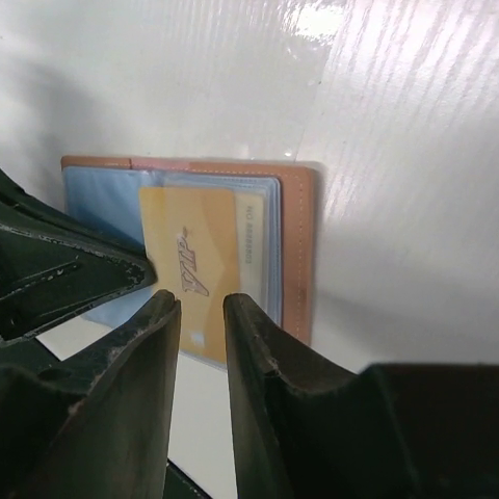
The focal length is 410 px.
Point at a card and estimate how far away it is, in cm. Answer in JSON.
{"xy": [188, 224], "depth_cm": 19.4}
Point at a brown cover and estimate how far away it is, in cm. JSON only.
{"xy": [297, 179], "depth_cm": 16.2}
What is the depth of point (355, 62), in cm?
14.1
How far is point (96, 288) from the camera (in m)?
0.21
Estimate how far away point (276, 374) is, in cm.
7.1
